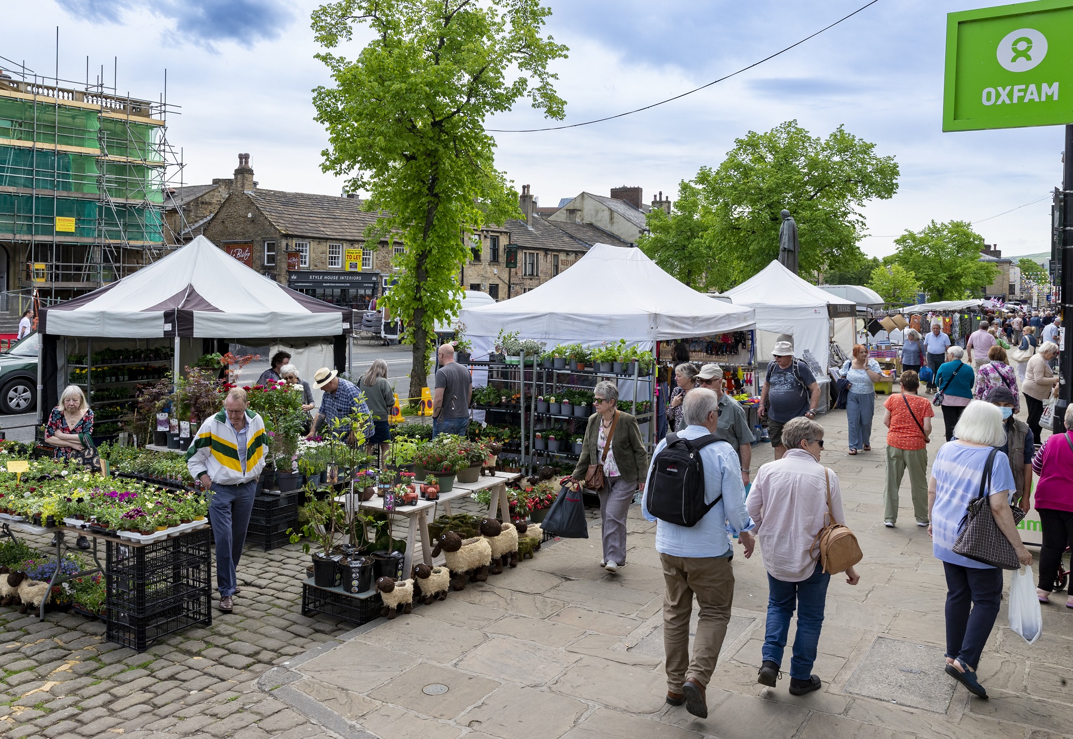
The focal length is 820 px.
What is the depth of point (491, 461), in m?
8.47
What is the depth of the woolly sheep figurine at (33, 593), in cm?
637.9
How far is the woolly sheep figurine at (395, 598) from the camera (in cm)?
633.6
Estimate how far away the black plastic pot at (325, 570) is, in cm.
635.5
